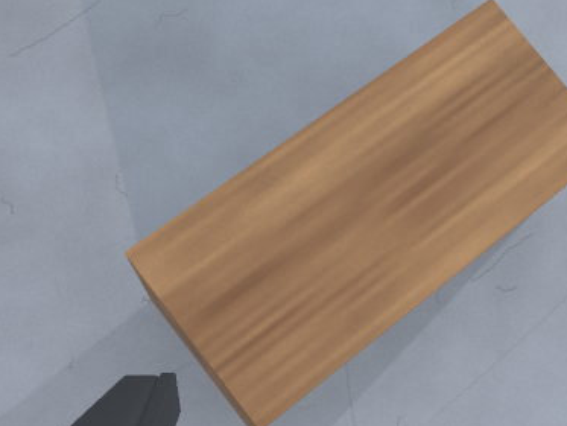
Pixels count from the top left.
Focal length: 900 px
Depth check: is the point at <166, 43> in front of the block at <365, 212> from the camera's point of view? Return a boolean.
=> false
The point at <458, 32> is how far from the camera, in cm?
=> 23.5 centimetres
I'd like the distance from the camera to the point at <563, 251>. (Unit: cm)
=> 29.3 centimetres
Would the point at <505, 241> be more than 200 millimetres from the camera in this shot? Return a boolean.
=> true
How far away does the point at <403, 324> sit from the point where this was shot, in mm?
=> 284 millimetres
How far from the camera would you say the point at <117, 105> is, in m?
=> 0.298 metres
